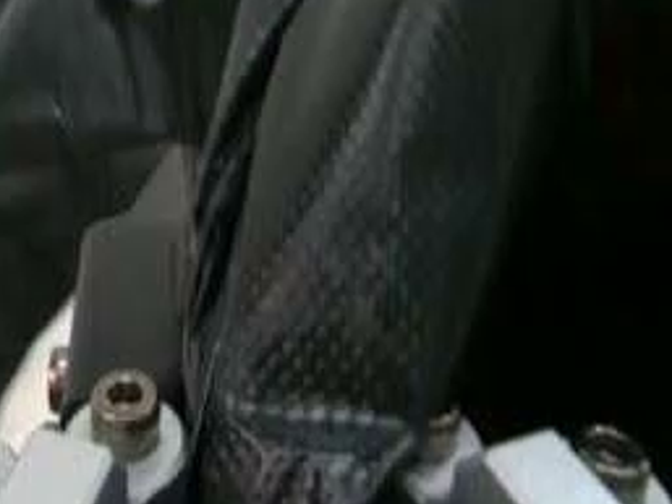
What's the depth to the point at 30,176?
41.2 cm
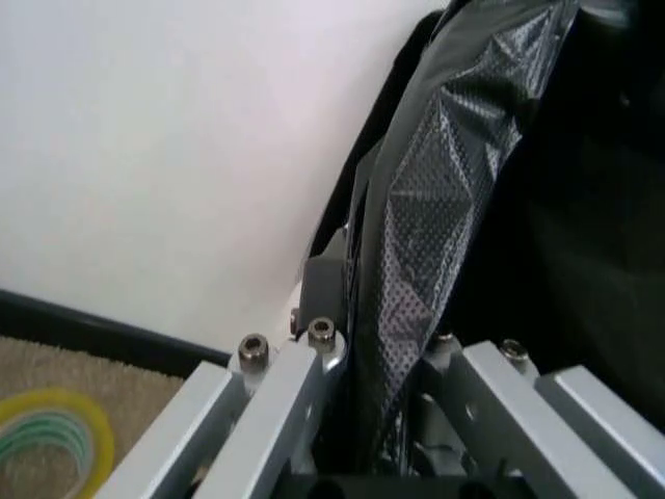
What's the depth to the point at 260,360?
9.0 cm
